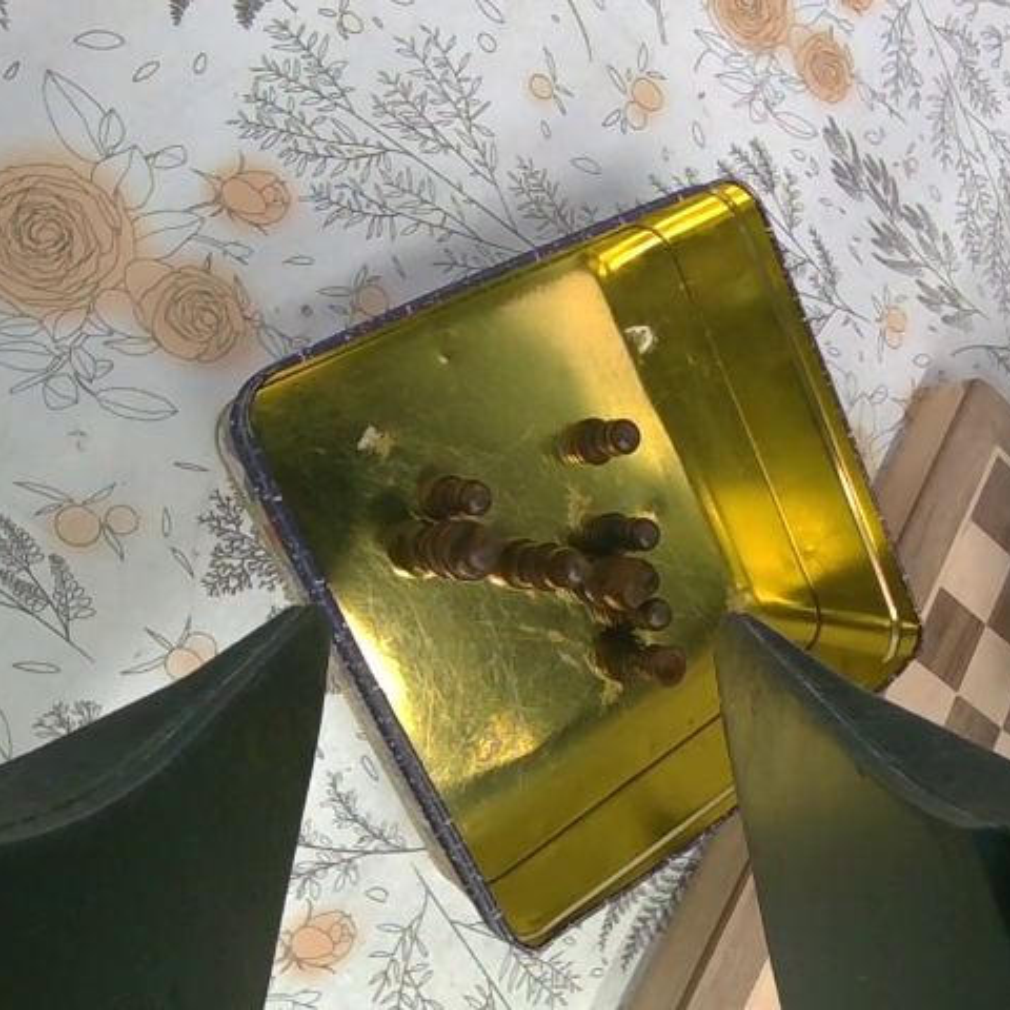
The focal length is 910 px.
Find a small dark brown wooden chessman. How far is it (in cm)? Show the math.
Position in the image: (598, 440)
Edges: (562, 441), (638, 441)
Apparent size = 638 - 562 = 76 px
True size: about 2.6 cm
Distance = focal length * true size / apparent size = 910 * 2.6 / 76 = 31.1 cm
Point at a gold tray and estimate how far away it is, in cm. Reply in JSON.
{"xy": [636, 325], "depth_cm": 31.1}
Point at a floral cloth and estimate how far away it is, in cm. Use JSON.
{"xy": [17, 211], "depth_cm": 23.6}
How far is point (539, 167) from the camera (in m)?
0.302
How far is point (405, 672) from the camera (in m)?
0.275
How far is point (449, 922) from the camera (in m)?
0.284
